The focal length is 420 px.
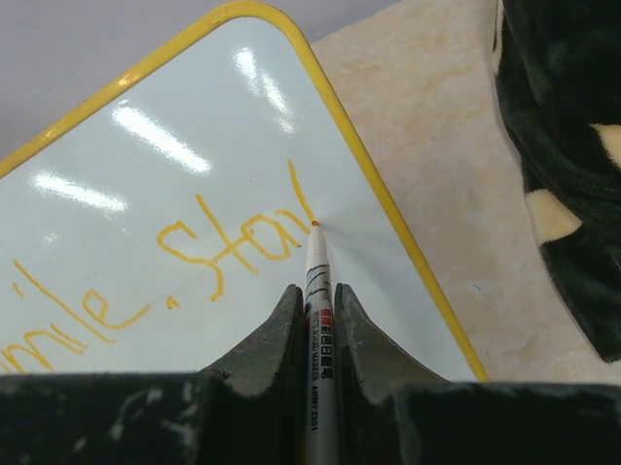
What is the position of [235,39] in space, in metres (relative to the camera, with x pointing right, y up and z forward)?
(-0.029, 0.076, 0.167)

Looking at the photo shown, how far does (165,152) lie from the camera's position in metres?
0.193

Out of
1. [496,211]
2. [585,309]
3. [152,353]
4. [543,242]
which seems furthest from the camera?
[496,211]

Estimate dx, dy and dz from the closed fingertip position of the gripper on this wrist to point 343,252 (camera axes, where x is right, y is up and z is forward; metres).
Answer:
(0.011, 0.012, 0.055)

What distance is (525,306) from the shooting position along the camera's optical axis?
0.979ft

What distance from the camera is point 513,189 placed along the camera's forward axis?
13.16 inches

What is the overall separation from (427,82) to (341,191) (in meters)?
0.282

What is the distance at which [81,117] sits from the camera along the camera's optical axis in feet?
0.623

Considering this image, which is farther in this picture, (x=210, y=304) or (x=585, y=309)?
(x=585, y=309)

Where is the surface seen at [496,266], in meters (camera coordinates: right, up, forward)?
(0.145, -0.027, 0.318)

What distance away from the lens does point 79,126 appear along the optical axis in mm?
192

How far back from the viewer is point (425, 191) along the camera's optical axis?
0.371 m

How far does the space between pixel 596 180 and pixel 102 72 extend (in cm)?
57.3

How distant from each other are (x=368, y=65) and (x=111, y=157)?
343mm

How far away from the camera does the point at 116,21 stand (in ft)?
1.639

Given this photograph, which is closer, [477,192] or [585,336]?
[585,336]

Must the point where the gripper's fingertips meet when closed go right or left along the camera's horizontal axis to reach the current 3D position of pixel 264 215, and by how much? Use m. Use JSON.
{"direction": "left", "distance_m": 0.026}

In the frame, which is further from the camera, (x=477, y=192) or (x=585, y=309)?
(x=477, y=192)

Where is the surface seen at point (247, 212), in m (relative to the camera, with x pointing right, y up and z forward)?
(-0.029, 0.009, 0.200)

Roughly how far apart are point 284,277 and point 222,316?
0.044 m

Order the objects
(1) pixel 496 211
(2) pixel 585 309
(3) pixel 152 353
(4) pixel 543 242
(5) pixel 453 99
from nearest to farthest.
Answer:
1. (3) pixel 152 353
2. (2) pixel 585 309
3. (4) pixel 543 242
4. (1) pixel 496 211
5. (5) pixel 453 99

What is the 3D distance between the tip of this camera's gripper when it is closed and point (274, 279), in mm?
70

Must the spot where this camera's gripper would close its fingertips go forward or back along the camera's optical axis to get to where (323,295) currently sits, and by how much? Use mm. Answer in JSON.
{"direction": "back", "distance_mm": 18}

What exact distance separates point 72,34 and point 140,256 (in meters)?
0.428

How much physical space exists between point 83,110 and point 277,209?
0.094 metres

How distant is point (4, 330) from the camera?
0.835 feet

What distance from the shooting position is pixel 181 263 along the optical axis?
218mm
